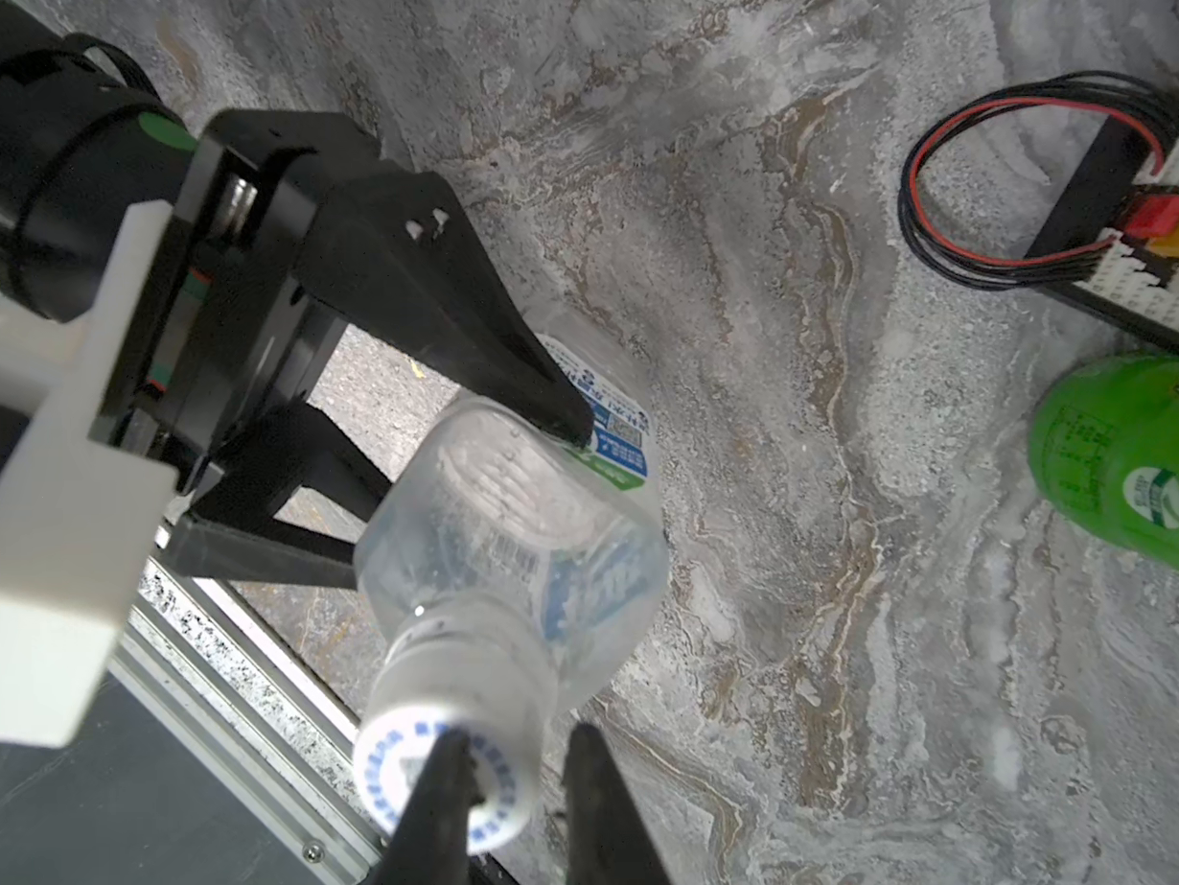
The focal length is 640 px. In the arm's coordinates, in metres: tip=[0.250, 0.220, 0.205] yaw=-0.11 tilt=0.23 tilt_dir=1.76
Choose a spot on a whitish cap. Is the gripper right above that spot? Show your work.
Whitish cap: at (392, 767)
Where the gripper would land: (529, 758)
Gap right in the picture: about -0.020 m
Gap up in the picture: about -0.002 m
Picture right, in the arm's axes = (cos(yaw), sin(yaw)) = (cos(-0.11), sin(-0.11)) = (0.994, -0.110)
Picture up, in the arm's axes = (-sin(yaw), cos(yaw)) = (0.110, 0.994)
Move = gap right * picture right + gap up * picture up = -0.020 * (0.994, -0.110) + (-0.002) * (0.110, 0.994) = (-0.020, 0.000) m
Target = tip + move = (0.250, 0.220) + (-0.020, 0.000) = (0.230, 0.220) m
Distance to move = sqrt((-0.020)^2 + 0.000^2) = 0.02000 m
Lined up (within 0.02 m)? 0.02000 >= 0.02, so no
